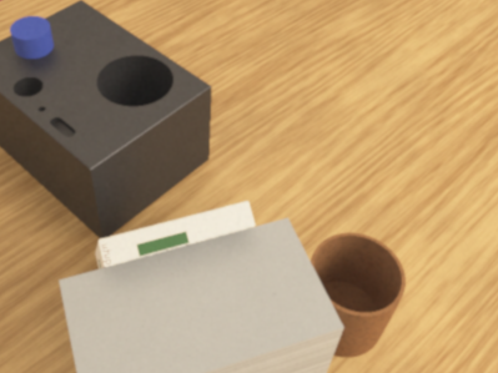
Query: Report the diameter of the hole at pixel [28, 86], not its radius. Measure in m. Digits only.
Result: 0.018
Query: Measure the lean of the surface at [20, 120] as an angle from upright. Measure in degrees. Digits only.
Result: 1
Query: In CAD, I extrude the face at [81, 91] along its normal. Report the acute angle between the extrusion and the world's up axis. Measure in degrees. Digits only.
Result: 0
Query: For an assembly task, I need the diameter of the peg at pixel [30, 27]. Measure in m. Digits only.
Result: 0.025
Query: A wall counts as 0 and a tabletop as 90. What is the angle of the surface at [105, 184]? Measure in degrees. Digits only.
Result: 0
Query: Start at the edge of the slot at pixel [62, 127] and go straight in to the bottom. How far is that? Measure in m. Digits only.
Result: 0.004
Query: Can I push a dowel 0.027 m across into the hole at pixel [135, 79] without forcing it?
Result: yes
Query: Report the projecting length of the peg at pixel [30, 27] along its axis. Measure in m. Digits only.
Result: 0.016
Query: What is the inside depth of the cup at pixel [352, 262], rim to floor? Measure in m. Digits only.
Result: 0.047
